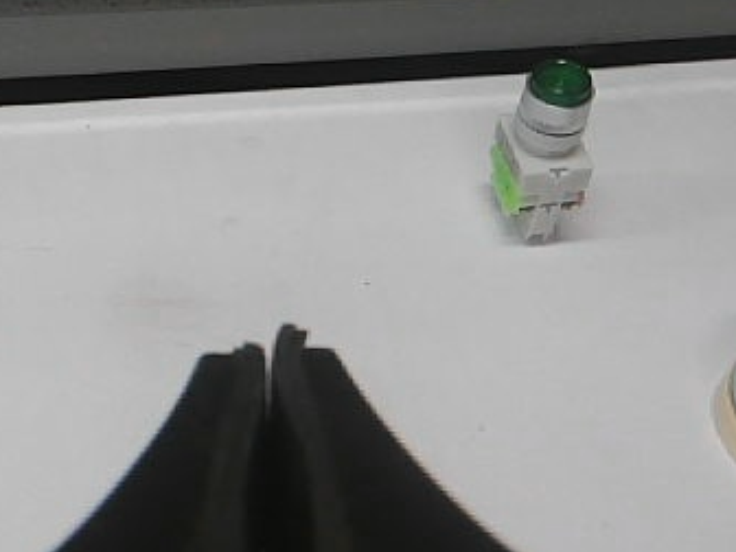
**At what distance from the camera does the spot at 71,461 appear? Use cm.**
around 37.9 cm

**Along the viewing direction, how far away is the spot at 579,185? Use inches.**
around 17.4 in

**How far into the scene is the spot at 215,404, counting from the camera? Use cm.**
around 10.9 cm

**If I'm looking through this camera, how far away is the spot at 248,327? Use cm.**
around 42.7 cm

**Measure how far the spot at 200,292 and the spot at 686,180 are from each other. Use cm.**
around 23.0 cm

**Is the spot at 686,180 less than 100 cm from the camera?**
yes

